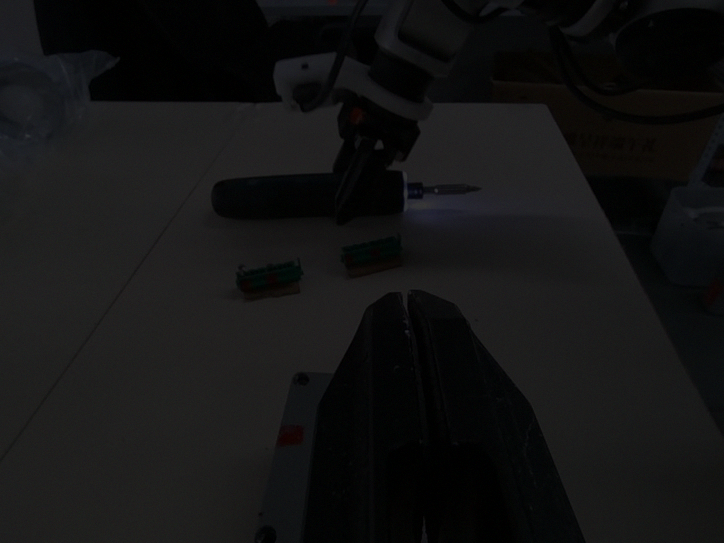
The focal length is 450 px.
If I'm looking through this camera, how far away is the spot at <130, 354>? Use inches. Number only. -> 11.6
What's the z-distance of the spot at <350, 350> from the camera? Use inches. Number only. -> 2.9
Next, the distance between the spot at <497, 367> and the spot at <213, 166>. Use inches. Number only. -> 18.4
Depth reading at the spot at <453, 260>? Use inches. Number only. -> 13.7
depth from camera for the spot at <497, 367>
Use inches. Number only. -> 2.8
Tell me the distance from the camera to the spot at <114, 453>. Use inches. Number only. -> 9.6
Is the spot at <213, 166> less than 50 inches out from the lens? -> yes
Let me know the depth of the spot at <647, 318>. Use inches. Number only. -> 11.8
